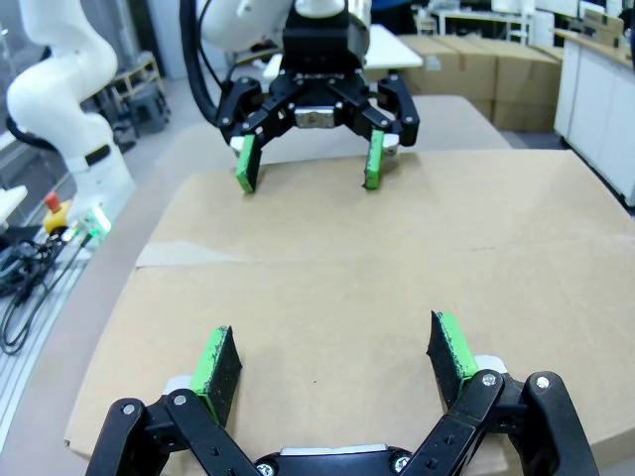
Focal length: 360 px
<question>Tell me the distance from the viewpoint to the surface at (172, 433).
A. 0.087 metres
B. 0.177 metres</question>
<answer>A. 0.087 metres</answer>
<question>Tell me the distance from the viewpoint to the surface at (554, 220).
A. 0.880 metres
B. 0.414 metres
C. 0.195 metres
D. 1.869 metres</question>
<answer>C. 0.195 metres</answer>
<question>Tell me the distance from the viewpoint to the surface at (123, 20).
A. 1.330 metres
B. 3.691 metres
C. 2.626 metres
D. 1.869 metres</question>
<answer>B. 3.691 metres</answer>
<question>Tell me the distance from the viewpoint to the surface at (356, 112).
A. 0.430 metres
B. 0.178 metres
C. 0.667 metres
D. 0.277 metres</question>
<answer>D. 0.277 metres</answer>
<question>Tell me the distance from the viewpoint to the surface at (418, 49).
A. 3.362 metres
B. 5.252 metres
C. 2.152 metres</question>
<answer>C. 2.152 metres</answer>
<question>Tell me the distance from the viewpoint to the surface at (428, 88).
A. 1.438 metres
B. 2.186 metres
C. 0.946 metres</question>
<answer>B. 2.186 metres</answer>
